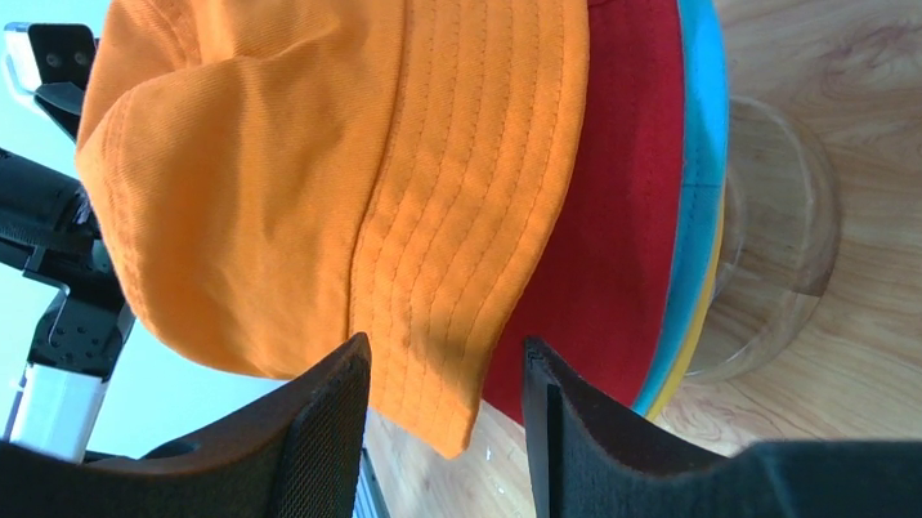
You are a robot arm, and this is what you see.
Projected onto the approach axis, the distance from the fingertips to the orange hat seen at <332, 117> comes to 2 inches.
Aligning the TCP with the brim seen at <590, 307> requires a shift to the right.
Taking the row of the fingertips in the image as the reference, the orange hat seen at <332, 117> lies above it.
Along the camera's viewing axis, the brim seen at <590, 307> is 7 inches out.
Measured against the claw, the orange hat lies left.
